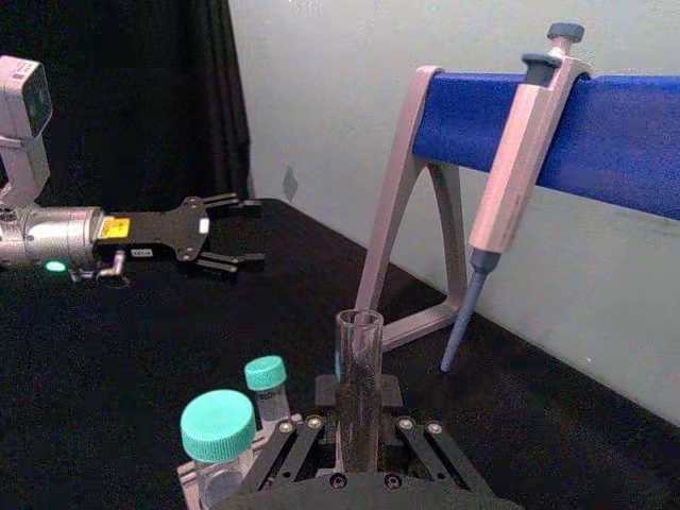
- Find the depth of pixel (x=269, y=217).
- Somewhere near 0.813 m.
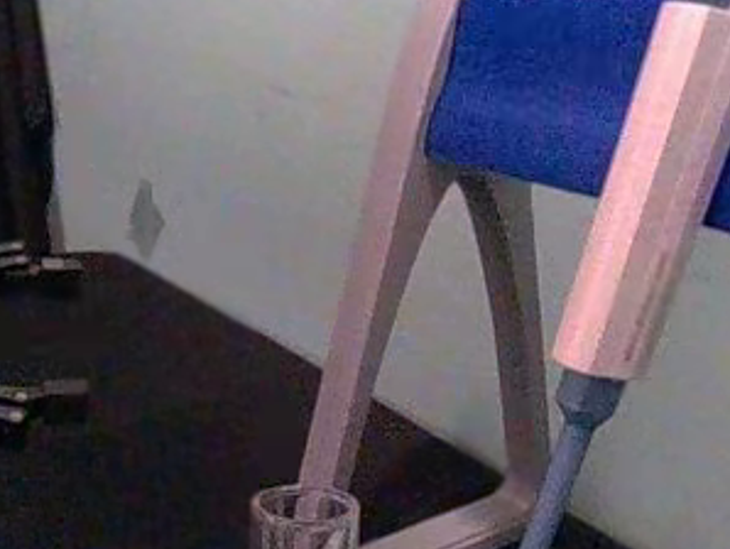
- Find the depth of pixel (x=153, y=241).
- Somewhere near 0.851 m.
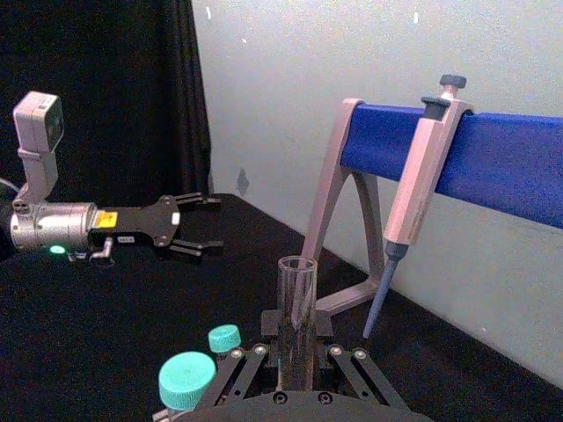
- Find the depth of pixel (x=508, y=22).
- Somewhere near 0.323 m.
